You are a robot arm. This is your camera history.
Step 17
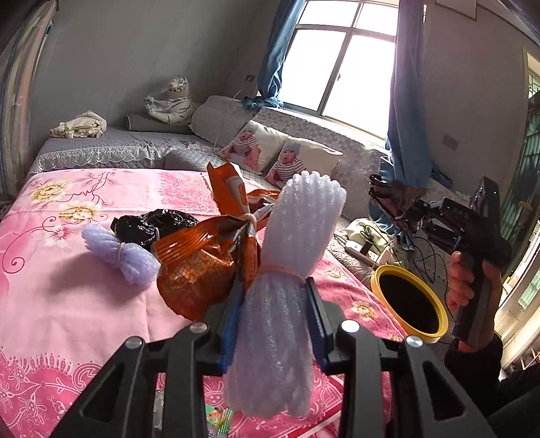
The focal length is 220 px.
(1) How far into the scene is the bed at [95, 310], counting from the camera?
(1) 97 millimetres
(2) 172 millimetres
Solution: (2)
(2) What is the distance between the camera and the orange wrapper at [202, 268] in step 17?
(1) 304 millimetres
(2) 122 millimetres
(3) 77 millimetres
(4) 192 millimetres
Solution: (2)
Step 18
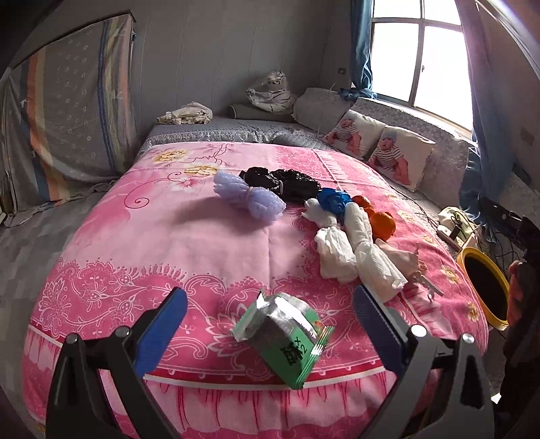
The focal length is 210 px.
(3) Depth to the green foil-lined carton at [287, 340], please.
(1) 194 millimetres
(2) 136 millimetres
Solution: (2)
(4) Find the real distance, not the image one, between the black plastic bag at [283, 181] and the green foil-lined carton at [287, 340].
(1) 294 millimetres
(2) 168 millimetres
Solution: (1)
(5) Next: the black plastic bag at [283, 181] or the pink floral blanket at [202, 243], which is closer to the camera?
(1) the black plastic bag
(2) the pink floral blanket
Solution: (2)
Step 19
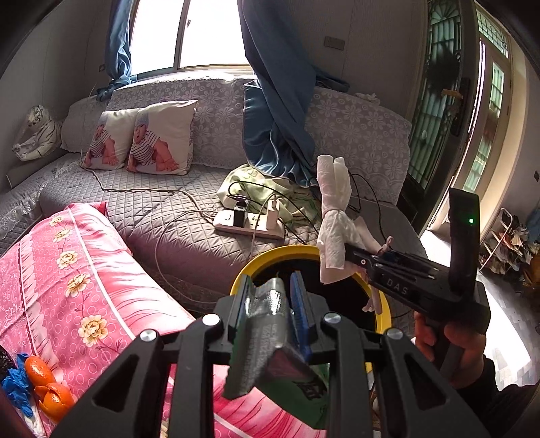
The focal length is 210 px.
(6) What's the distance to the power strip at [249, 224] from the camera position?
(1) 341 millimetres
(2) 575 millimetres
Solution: (2)
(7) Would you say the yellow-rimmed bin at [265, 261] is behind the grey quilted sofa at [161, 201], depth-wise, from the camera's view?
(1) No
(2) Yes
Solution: (1)
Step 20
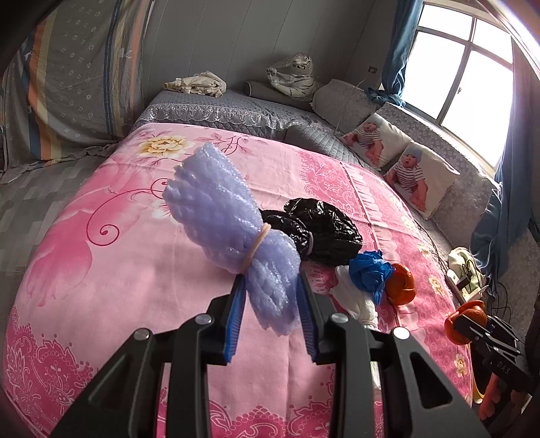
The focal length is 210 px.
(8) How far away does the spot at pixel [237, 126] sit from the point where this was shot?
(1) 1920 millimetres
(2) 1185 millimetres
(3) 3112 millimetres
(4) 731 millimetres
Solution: (2)
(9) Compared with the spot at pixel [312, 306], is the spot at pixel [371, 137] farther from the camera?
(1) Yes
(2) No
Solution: (1)
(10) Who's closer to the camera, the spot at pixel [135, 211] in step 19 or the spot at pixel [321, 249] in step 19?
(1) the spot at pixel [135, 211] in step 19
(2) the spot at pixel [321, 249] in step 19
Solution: (2)
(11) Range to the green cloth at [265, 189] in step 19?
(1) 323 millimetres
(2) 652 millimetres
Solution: (2)
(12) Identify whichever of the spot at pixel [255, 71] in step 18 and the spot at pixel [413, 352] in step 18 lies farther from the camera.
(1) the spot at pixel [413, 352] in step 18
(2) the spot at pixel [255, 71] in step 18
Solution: (2)
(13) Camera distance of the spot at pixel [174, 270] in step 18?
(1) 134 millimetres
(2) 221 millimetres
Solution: (2)
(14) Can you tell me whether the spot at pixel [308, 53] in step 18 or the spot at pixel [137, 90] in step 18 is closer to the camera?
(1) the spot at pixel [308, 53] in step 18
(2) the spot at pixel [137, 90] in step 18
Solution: (2)
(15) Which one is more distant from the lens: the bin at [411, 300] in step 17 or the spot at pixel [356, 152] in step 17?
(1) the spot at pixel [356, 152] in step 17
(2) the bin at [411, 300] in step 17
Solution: (1)
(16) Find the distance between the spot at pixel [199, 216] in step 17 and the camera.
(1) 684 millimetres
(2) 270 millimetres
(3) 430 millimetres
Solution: (3)
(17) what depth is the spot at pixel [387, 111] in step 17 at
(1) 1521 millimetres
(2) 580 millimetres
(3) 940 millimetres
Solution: (1)
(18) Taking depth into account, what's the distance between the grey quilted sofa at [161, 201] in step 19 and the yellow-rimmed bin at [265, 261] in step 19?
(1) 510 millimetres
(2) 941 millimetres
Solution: (1)
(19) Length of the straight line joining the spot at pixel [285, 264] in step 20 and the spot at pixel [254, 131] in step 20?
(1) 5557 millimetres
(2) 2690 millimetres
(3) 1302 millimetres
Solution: (3)
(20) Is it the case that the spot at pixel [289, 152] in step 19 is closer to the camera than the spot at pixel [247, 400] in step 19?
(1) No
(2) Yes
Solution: (1)
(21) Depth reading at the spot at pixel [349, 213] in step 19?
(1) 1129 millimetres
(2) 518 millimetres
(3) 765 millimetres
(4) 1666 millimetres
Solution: (3)
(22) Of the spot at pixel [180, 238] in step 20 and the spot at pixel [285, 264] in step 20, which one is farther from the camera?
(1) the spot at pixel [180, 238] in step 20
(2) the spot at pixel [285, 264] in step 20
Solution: (1)
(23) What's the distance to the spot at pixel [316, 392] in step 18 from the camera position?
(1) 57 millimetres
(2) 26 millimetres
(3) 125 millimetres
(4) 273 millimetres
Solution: (3)
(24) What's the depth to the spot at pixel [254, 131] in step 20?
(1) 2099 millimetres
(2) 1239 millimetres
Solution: (2)
